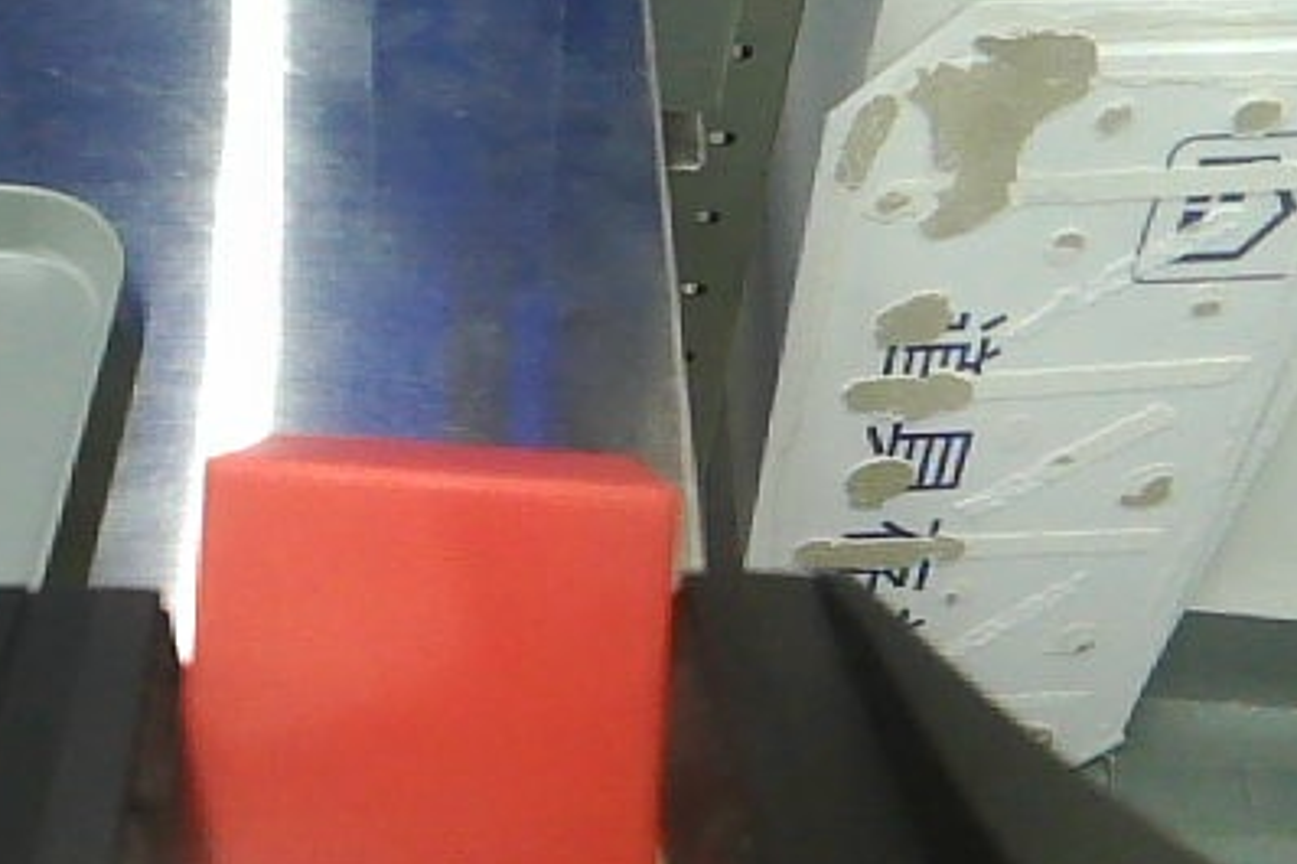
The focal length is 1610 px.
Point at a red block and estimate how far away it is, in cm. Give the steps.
Location: (425, 709)
Edges: (182, 693), (667, 723)
Size in the image = sqrt((667 - 182)^2 + (723 - 693)^2) = 486 px
Physical size: about 3.3 cm
Distance from the camera = focal length * physical size / size in the image = 1610 * 3.3 / 486 = 10.9 cm
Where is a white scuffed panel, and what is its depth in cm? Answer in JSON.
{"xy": [1106, 311], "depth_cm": 91.6}
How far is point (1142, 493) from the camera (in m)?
1.020
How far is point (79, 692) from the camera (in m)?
0.100
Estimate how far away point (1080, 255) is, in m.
0.889
